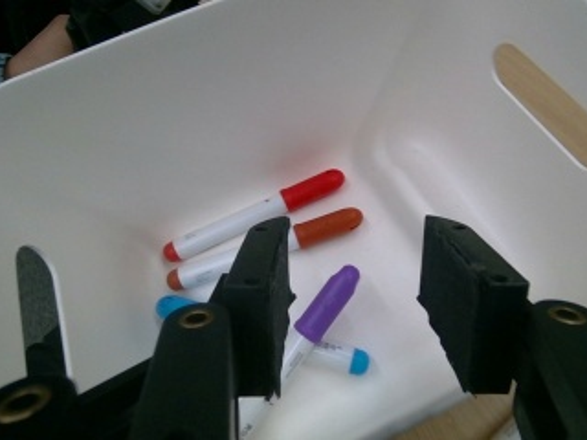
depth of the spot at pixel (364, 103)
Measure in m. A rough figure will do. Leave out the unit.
0.26

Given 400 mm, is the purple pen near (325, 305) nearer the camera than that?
Yes.

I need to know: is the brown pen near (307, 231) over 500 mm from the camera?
No.

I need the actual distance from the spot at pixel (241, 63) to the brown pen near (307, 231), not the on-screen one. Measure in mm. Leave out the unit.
111

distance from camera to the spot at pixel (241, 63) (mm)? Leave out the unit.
208

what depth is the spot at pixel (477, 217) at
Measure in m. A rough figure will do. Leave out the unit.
0.25

